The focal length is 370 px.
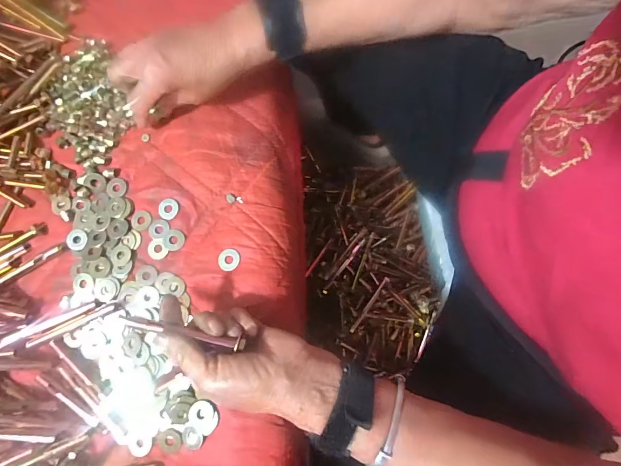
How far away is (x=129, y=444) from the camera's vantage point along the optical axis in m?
0.344

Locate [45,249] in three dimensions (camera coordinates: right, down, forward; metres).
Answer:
(-0.275, 0.017, 0.377)

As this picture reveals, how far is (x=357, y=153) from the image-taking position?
2.680 ft

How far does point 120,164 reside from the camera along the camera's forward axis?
0.395m

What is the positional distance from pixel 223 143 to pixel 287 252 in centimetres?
13.3

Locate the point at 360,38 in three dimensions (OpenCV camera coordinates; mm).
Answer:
(45, -178, 327)

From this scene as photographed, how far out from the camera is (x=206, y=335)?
29.9 centimetres

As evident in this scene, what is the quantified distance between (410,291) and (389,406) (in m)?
0.385

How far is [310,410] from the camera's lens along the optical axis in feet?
0.876

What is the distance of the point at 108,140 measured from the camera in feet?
1.292

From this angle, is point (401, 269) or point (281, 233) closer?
point (281, 233)

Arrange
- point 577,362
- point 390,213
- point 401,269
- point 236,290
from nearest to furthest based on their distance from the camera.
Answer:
point 577,362 < point 236,290 < point 401,269 < point 390,213

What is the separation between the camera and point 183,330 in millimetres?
296

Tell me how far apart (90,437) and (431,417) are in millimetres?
301

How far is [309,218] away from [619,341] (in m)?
0.464

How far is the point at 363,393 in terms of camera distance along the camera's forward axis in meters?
0.275

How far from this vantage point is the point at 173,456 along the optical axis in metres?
0.340

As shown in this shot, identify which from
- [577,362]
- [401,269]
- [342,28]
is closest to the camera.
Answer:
[577,362]

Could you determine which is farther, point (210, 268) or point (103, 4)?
point (103, 4)

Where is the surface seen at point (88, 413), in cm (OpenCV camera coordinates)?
(-20.8, 16.8, 34.7)

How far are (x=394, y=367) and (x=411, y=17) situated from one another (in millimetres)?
614

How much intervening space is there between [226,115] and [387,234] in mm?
366

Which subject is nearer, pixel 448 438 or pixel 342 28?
pixel 448 438
